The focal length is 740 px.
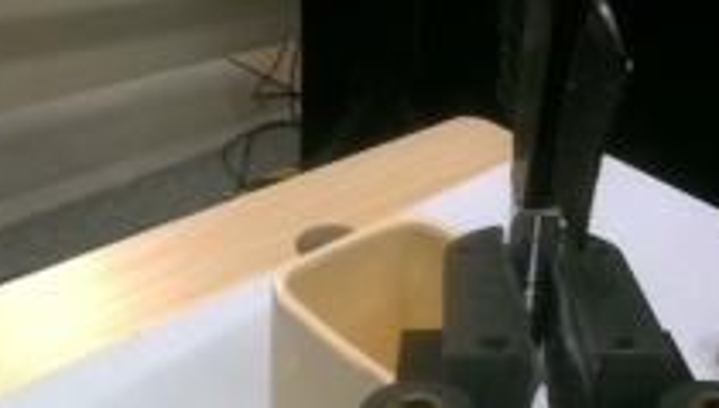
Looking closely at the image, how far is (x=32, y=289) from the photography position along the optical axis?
1.450 ft

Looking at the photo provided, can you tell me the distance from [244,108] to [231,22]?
15.58 inches

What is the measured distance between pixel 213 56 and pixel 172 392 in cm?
148.1

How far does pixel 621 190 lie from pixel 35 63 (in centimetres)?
122.9

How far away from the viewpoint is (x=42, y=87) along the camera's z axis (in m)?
1.495

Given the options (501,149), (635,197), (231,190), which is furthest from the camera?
(231,190)

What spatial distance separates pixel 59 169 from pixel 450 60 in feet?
2.997

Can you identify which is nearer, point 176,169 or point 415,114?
point 415,114

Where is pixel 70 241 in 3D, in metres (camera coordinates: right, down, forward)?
(-0.581, 0.080, 1.586)

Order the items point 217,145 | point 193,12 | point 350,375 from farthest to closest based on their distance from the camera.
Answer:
point 217,145, point 193,12, point 350,375

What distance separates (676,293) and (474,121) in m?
0.286

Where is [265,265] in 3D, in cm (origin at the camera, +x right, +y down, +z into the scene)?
(-5.8, 3.9, 47.8)

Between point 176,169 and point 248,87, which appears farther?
point 248,87

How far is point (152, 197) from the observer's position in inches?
69.03

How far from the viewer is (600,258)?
3.70 inches

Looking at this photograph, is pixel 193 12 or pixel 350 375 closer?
pixel 350 375

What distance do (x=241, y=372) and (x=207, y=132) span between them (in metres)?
1.687

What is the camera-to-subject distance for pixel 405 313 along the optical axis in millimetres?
319

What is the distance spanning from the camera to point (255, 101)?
2.143 meters

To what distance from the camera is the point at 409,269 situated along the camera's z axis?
31.1cm

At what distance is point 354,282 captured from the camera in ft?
0.975

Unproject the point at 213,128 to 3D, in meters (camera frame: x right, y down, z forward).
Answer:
(-0.374, -0.194, 2.020)

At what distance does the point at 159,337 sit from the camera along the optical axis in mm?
385
